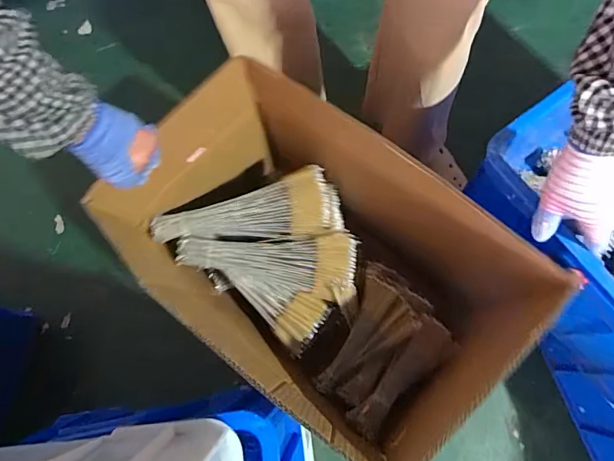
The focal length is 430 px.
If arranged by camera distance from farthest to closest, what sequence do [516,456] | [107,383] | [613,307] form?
[107,383] > [516,456] > [613,307]

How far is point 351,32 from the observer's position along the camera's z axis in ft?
3.705

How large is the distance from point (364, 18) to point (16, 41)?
3.075 ft

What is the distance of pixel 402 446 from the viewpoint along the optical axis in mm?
550

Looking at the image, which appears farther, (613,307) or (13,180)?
(13,180)

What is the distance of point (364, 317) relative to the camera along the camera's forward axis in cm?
73.3

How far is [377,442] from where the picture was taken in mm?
629

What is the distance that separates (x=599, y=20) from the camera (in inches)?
14.84

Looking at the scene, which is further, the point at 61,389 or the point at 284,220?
the point at 61,389

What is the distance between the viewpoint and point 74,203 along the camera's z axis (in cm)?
106.9

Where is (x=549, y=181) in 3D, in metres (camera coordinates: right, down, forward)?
(0.250, -0.051, 0.460)

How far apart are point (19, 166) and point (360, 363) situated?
1196 millimetres

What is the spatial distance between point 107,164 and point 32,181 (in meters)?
1.003

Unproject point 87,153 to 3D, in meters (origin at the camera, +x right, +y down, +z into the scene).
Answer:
(-0.256, -0.090, 0.491)

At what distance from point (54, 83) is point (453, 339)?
64.2cm

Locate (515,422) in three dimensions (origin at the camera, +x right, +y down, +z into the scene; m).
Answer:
(0.390, 0.360, 0.848)

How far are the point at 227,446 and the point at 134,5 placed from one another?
1245 millimetres

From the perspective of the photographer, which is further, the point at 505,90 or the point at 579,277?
the point at 505,90

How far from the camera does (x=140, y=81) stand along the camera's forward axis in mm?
1208

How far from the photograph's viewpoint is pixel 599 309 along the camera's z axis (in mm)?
523

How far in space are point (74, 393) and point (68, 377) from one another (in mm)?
36

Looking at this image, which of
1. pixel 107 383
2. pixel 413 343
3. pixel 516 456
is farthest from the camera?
pixel 107 383

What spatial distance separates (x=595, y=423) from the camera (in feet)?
2.605
